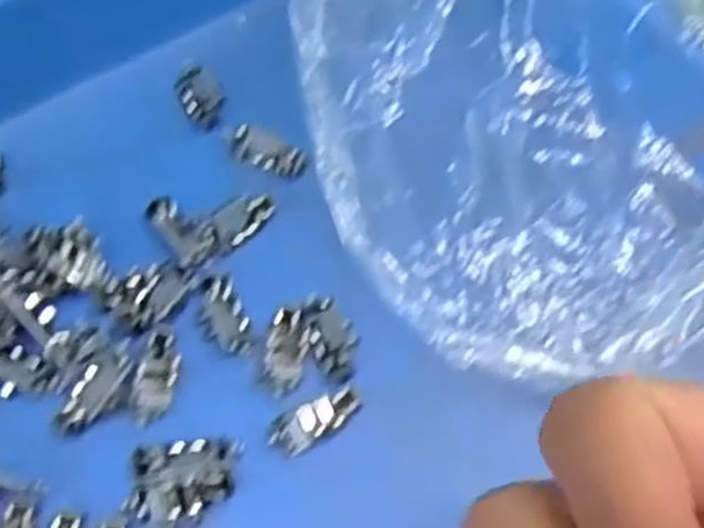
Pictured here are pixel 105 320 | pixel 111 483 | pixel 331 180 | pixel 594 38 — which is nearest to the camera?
pixel 111 483

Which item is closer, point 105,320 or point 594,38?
point 105,320

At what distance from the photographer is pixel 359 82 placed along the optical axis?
28.1 cm

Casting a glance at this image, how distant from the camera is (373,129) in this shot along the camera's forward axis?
27.7 cm

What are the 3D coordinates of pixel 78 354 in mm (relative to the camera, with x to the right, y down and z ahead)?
(-71, 24, 225)

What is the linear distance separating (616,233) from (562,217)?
1.7 cm

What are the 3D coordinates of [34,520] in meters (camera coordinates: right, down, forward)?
(-0.074, 0.060, 0.201)

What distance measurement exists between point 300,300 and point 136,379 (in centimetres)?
5.0

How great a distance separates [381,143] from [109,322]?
0.339ft

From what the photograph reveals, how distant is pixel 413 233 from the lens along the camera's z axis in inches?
10.26

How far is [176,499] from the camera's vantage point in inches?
8.21

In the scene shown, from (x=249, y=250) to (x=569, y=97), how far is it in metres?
0.13

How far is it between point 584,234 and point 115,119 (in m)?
0.15

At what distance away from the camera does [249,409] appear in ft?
0.74

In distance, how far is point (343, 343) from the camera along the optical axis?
0.24 meters

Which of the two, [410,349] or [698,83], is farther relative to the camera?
[698,83]

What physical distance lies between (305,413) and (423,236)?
0.224 ft

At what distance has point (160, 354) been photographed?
227mm

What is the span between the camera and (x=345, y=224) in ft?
0.82

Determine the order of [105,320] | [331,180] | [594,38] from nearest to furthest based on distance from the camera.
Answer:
[105,320] → [331,180] → [594,38]

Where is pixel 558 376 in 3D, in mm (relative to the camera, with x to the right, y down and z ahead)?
(56, 31, 236)

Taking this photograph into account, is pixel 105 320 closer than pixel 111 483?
No

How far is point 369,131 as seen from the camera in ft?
0.90
